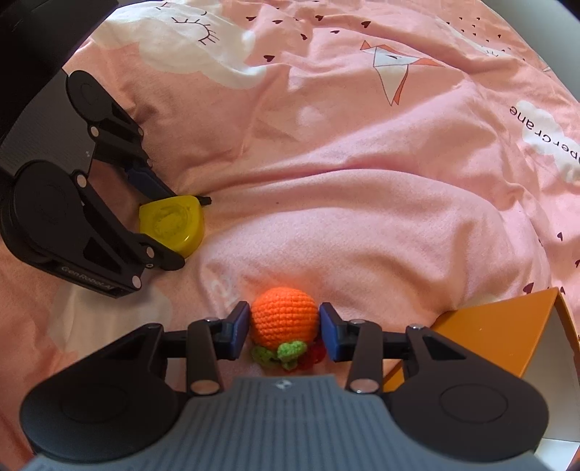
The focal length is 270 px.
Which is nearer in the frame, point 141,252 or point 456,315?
point 141,252

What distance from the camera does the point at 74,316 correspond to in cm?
14.8

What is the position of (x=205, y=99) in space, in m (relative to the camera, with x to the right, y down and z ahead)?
(-0.065, -0.116, 0.190)

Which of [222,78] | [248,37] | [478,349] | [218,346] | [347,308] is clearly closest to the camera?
[218,346]

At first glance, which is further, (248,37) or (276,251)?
(248,37)

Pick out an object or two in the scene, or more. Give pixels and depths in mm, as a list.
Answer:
- crocheted orange (284,318): 130 mm
- orange box (508,326): 109 mm

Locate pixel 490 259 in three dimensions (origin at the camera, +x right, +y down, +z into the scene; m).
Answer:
(0.162, 0.013, 0.170)

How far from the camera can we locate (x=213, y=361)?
6.8 centimetres

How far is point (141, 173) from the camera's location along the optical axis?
0.572ft

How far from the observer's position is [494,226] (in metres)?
0.178

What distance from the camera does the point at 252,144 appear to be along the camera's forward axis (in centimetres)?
22.1

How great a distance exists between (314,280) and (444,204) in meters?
0.120

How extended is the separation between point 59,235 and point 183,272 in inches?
3.99

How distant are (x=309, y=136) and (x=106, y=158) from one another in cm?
16.3

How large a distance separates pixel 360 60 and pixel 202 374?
31.5 cm

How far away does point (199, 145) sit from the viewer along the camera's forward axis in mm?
204

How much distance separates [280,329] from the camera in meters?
0.128

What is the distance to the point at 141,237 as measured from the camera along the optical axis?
0.495 feet
